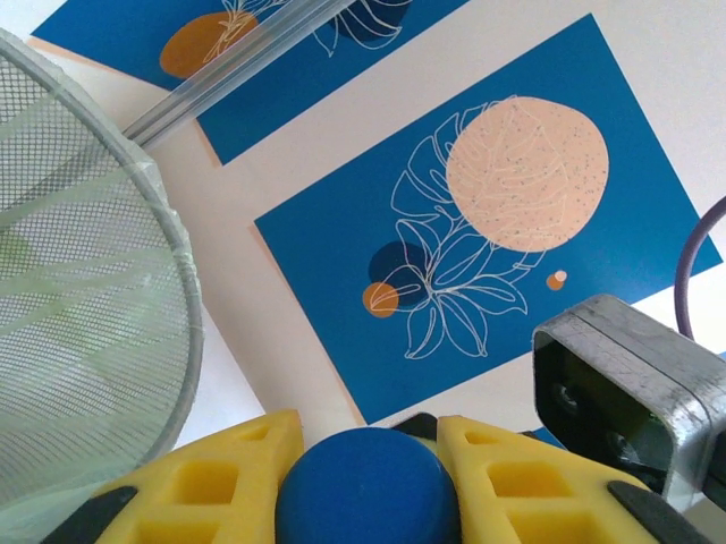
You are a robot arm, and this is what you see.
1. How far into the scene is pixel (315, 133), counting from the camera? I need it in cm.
Roughly 74 cm
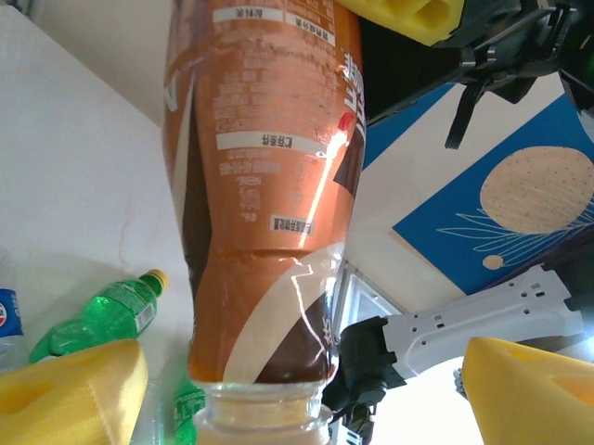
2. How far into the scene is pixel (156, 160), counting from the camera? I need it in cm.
Roughly 59 cm
